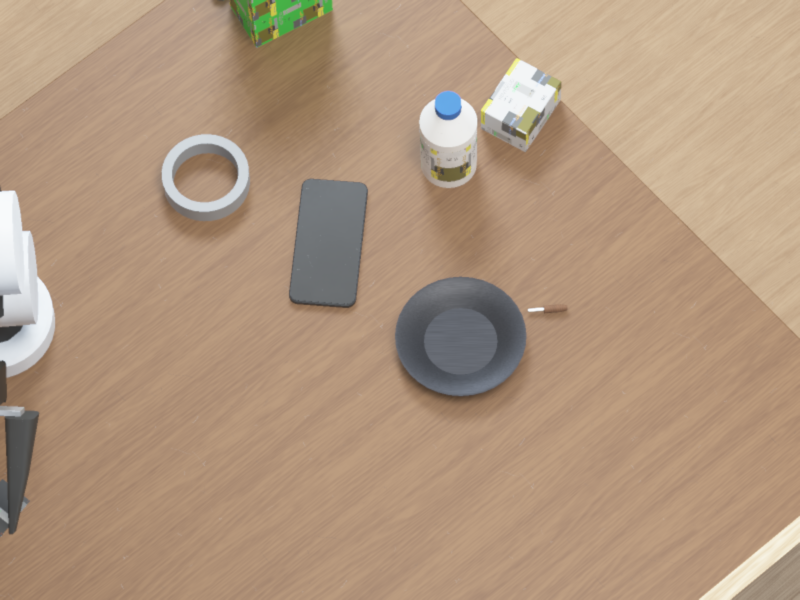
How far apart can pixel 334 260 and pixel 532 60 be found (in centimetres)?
118.9

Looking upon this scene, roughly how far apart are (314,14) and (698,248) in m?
0.530

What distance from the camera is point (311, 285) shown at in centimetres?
378.7

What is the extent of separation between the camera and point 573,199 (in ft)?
12.587

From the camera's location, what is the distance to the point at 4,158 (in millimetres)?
3873

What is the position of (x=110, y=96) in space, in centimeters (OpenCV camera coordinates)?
(-33.4, -23.5, 390.5)

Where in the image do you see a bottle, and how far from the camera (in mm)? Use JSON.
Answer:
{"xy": [448, 141], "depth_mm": 3754}

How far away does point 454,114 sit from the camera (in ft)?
12.233

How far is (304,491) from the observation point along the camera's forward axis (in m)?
3.688

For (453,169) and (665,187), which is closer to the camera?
(453,169)

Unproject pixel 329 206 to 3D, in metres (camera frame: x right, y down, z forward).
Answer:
(-0.080, -0.106, 3.829)

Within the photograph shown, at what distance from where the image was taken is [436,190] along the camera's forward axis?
12.614 ft

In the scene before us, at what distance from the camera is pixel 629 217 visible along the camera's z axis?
3825 millimetres

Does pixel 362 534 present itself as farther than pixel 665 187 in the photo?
No

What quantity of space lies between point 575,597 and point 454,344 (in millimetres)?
325

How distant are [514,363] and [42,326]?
52.3cm

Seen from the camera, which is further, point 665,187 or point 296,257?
point 665,187

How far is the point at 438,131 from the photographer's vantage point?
147.66 inches
